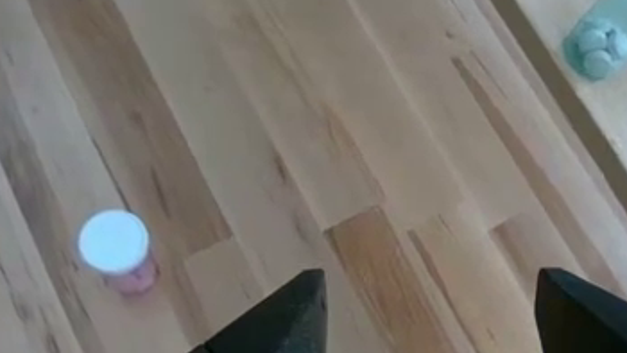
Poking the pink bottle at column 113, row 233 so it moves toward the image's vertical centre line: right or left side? Left
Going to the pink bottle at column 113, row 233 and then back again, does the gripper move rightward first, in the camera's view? No
